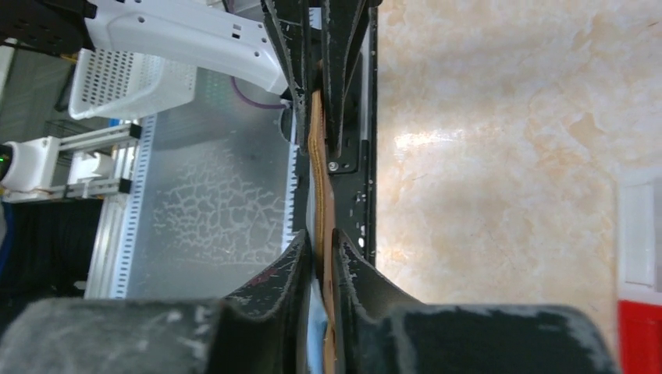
lens-to-surface at (x=78, y=273) distance: 822 mm
camera depth of the surface at (x=276, y=188): 532 mm
camera-to-surface at (x=519, y=178) distance: 390 mm
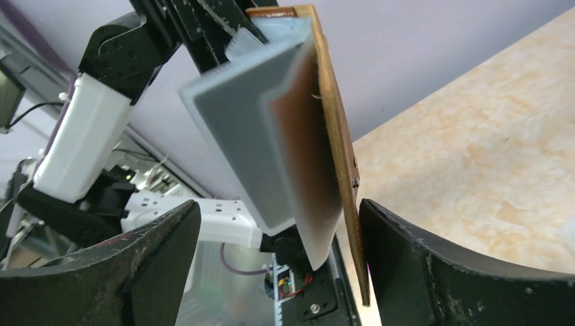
lens-to-surface at (x=484, y=239) distance: 382 mm
camera depth of the surface at (x=533, y=85): 487 mm
camera-to-surface at (x=442, y=190) distance: 467 mm
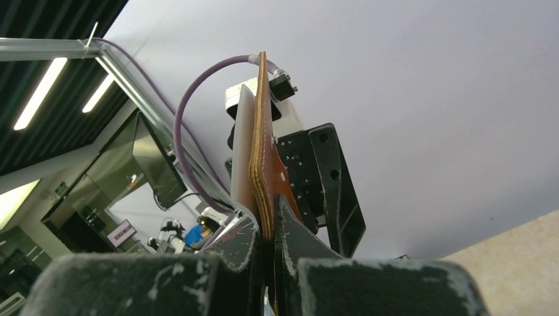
lens-to-surface at (x=20, y=162) distance: 3470 mm
camera depth of the surface at (x=48, y=216): 4251 mm
camera-to-surface at (x=521, y=121) distance: 556 mm
